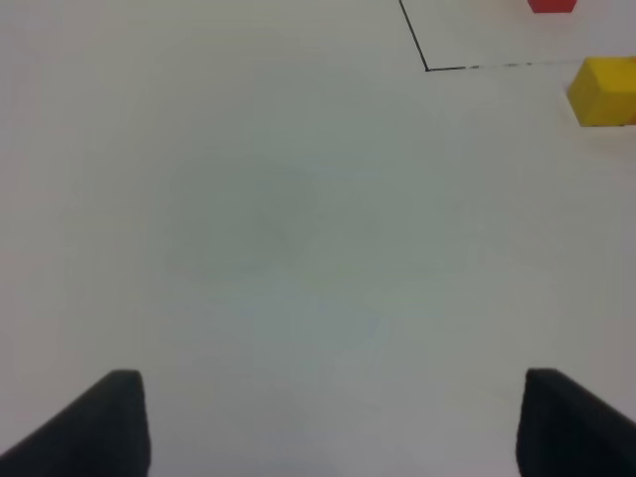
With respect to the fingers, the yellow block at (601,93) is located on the right.
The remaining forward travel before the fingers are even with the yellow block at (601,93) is 36.9 centimetres.
